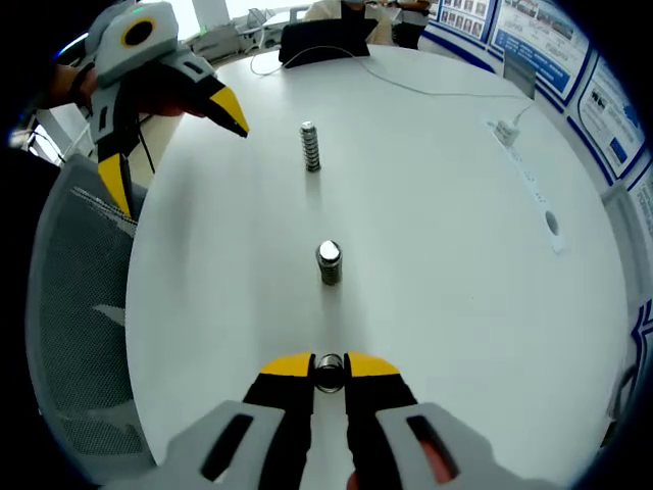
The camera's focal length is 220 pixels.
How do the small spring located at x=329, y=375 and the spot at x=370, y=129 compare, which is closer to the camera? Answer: the small spring located at x=329, y=375
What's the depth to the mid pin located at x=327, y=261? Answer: around 12.2 centimeters
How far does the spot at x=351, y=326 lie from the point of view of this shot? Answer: around 16.0 centimeters
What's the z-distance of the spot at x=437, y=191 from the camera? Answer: around 20.4 centimeters
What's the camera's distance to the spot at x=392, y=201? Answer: around 19.9 centimeters
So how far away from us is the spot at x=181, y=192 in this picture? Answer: around 21.6 centimeters
